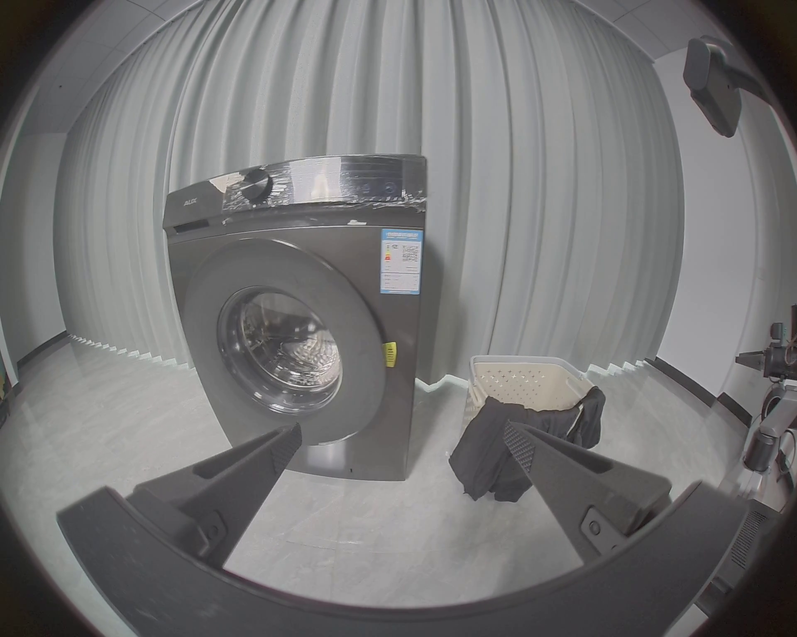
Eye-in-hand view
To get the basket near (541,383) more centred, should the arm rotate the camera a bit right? Yes.
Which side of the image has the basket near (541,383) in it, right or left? Right.
